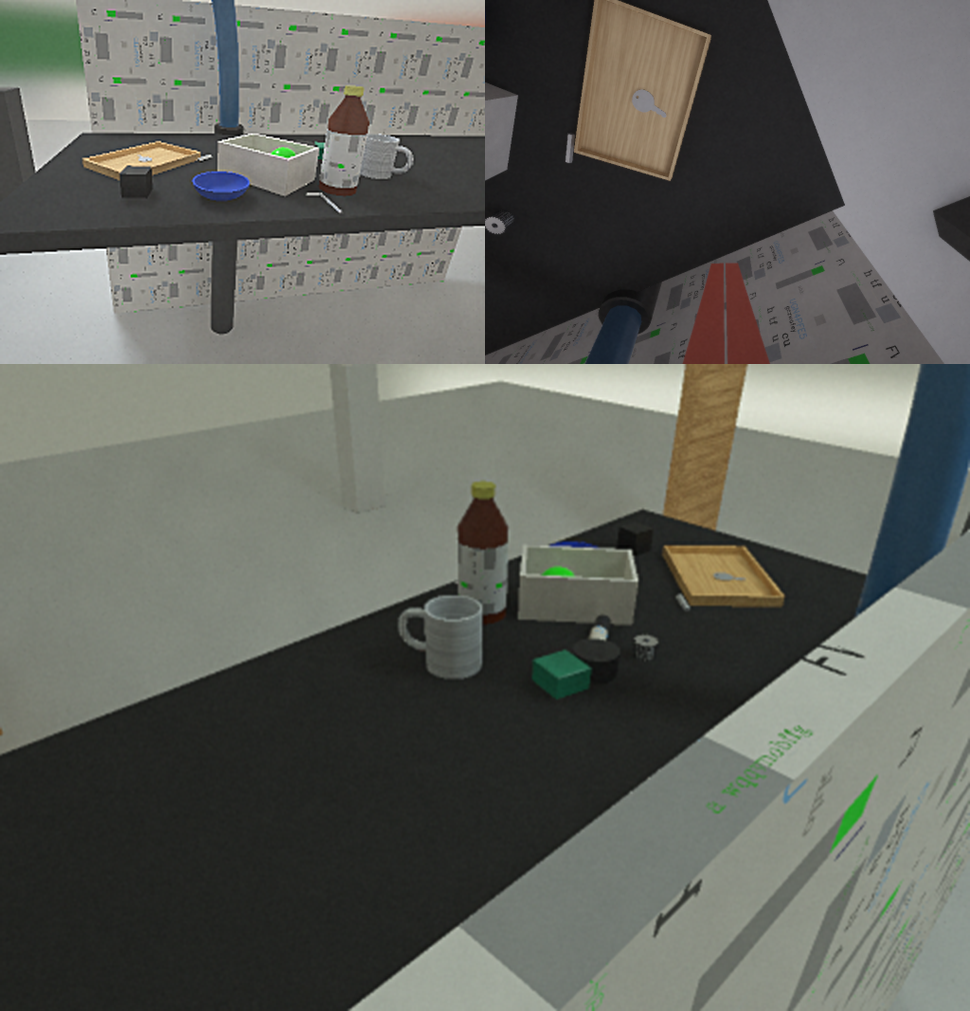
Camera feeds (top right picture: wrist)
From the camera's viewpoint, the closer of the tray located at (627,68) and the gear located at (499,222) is the tray.
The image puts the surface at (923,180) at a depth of 1257 millimetres.
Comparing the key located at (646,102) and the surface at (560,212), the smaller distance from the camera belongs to the key located at (646,102).
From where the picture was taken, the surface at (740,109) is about 379 millimetres away.
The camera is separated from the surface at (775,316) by 501 millimetres.
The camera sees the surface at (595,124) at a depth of 381 millimetres.
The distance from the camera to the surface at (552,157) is 401 millimetres.
